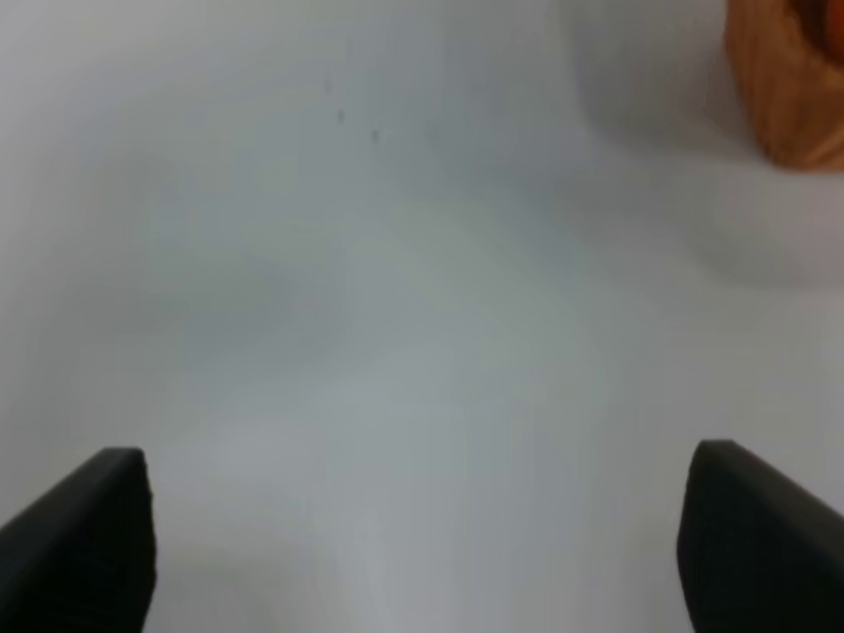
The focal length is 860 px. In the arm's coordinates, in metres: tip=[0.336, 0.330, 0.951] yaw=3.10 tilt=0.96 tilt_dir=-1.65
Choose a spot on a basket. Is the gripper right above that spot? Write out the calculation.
Basket: pixel (789, 76)
Going straight down, the gripper lands: below the picture
Error right in the picture ≈ 0.196 m
Error up in the picture ≈ 0.267 m
Picture right, in the arm's axes = (cos(yaw), sin(yaw)) = (cos(3.10), sin(3.10)) = (-0.999, 0.042)
Picture up, in the arm's axes = (-sin(yaw), cos(yaw)) = (-0.042, -0.999)
Move = error right × picture right + error up × picture up = 0.196 × (-0.999, 0.042) + 0.267 × (-0.042, -0.999) = (-0.207, -0.259) m
Target = tip + move = (0.336, 0.330) + (-0.207, -0.259) = (0.129, 0.071) m
Length of the move = √((-0.207)² + (-0.259)²) = 0.332 m
Lined up (within 0.02 m)? 0.332 ≥ 0.02, so no
